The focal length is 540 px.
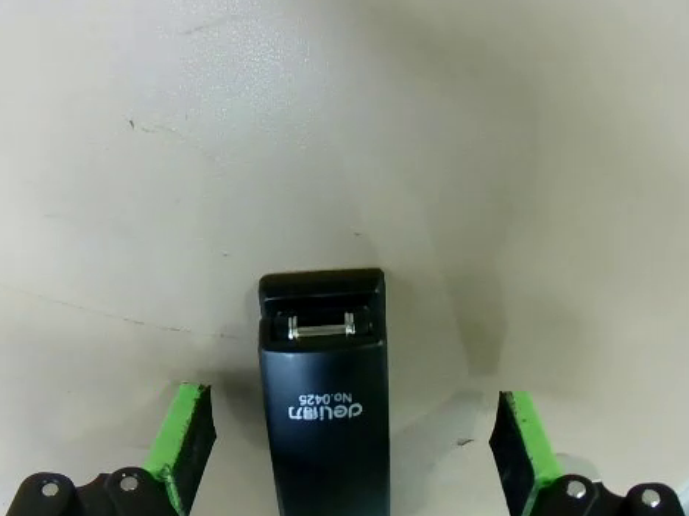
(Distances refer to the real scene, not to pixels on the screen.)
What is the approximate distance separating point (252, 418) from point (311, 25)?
4.56 inches

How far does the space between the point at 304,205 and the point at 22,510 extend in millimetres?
95

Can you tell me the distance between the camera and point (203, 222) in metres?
0.14

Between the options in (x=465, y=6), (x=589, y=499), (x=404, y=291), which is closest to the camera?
(x=589, y=499)

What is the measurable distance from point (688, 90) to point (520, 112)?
51 mm

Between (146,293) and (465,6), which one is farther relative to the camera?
(146,293)

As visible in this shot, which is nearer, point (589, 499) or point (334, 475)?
point (589, 499)

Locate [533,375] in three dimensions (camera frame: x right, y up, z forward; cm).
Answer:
(5.8, -3.6, 15.6)

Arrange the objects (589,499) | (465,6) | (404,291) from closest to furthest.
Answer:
(589,499) < (465,6) < (404,291)

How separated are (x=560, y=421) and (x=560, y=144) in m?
0.09

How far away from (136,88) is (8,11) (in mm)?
45

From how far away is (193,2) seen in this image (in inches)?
4.44

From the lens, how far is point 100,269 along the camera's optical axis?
14.3cm

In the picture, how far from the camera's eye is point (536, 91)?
121mm

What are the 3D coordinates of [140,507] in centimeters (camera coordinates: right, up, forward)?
(-3.6, -4.5, 8.4)

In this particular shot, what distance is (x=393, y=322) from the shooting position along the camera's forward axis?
14.6 cm

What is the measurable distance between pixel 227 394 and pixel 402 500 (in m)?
0.07

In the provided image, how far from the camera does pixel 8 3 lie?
110 millimetres

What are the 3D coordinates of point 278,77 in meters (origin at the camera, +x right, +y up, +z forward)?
(-0.015, 0.043, 0.121)

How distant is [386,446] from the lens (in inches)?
5.05

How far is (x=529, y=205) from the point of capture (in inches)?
5.24

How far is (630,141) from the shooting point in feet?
0.41

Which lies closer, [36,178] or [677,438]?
[36,178]
